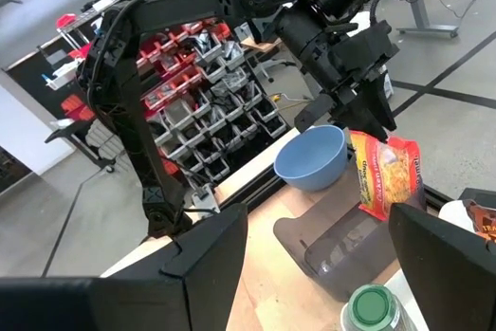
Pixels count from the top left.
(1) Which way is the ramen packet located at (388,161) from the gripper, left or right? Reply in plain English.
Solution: Right, that's it.
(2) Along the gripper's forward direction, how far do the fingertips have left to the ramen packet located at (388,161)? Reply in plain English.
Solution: 28.1 centimeters ahead.
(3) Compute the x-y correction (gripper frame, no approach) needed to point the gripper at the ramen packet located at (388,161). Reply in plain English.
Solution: Go 12.1 centimeters to the right and 8.5 centimeters down.
